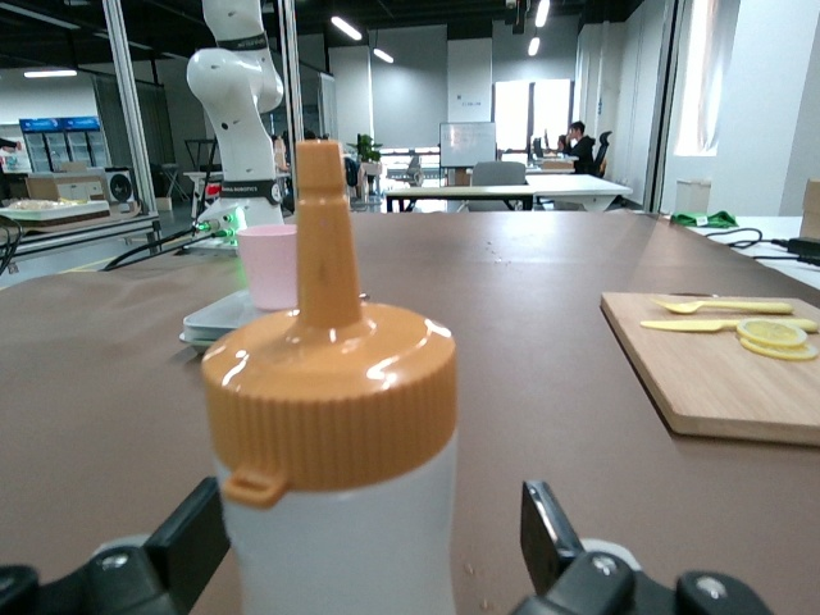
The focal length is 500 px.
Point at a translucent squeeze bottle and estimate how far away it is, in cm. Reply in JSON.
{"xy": [331, 391], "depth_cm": 8.2}
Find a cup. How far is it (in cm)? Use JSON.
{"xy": [265, 244], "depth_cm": 49.5}
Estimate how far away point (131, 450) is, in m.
0.349
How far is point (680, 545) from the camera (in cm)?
25.6
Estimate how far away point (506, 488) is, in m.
0.303
